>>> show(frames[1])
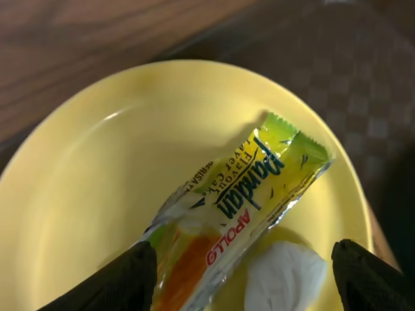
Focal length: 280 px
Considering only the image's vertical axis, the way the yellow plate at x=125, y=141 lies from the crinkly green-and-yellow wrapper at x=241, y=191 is up.
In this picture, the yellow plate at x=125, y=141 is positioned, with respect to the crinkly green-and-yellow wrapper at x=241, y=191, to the left.
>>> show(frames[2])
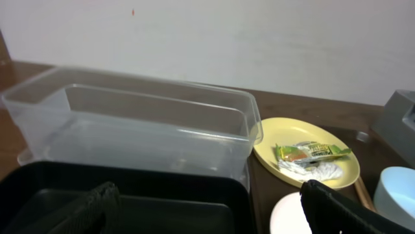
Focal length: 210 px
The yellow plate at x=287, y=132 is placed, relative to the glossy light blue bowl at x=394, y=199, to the left in this shot.
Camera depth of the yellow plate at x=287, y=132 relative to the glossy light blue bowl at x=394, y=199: farther.
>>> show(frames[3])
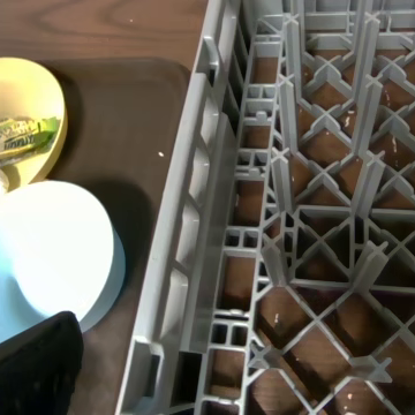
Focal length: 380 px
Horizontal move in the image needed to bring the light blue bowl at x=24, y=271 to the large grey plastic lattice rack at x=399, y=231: right.
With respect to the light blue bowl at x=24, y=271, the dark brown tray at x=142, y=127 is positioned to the right in the frame.
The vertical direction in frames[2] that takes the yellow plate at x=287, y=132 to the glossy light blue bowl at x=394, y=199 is down.
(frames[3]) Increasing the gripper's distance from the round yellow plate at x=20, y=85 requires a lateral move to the right.
